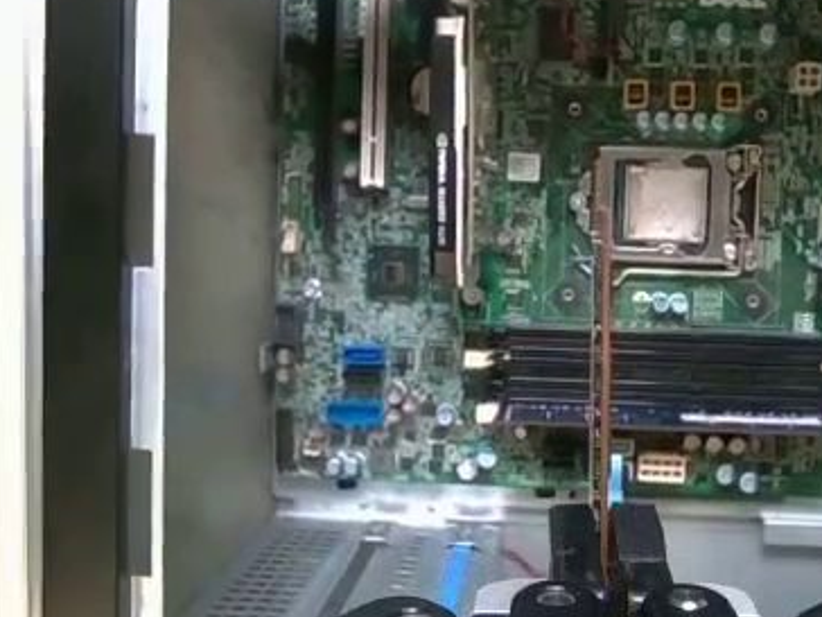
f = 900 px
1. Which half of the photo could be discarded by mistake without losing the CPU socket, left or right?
left
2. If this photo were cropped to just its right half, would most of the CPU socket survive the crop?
yes
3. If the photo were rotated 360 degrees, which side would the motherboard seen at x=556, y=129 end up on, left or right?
right
